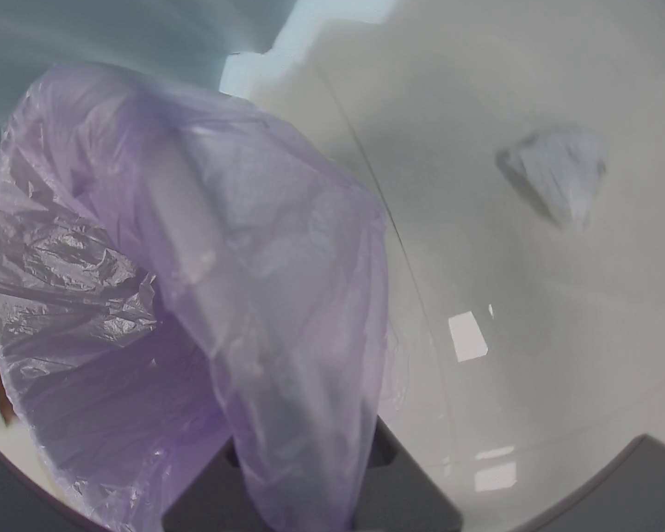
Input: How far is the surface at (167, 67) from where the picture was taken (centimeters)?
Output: 26.2 centimeters
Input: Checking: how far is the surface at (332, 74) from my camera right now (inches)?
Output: 12.5 inches
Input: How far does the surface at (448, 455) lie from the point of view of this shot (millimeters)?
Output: 276 millimeters
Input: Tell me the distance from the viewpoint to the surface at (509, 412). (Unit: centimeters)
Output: 24.4 centimeters
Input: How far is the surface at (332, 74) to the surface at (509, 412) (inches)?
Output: 21.7 inches
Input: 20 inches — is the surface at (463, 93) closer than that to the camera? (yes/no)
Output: yes
